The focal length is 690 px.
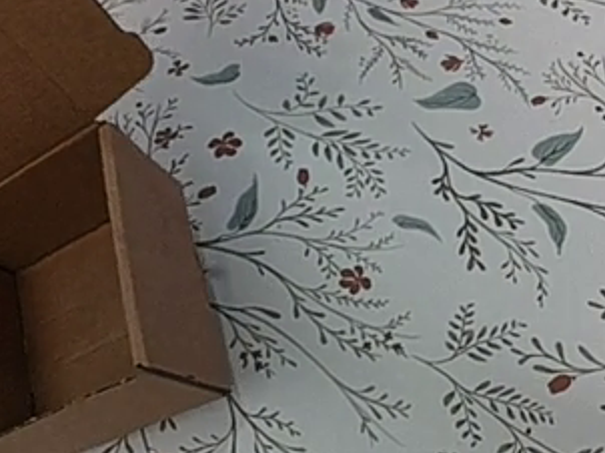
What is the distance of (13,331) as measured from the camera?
309 mm

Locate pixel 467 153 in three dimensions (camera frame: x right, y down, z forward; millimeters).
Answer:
(82, -37, 331)

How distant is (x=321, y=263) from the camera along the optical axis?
314 mm

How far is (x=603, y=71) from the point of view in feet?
1.13

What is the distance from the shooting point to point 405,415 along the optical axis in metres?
0.27

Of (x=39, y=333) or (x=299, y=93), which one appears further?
(x=299, y=93)

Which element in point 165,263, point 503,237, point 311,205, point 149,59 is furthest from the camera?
point 311,205

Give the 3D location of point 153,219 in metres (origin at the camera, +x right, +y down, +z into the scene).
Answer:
(-0.058, -0.003, 0.262)

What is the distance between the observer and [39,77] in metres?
0.23

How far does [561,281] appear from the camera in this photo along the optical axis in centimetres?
29.1

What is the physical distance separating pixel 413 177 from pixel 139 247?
0.15 m

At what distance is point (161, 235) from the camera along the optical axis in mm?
266

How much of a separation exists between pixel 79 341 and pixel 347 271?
0.13 meters

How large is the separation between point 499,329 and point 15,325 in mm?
228

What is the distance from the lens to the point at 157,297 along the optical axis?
0.791 feet

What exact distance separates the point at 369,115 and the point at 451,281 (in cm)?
10.3

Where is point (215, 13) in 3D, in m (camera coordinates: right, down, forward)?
(-0.056, -0.132, 0.410)

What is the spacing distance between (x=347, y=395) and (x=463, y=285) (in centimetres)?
7.2

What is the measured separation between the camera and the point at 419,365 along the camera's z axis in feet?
0.93

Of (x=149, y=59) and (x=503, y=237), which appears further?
(x=503, y=237)

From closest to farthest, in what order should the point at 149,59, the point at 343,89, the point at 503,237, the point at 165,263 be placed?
the point at 149,59
the point at 165,263
the point at 503,237
the point at 343,89

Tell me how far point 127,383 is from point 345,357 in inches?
4.05

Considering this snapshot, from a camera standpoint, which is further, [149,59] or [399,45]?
[399,45]
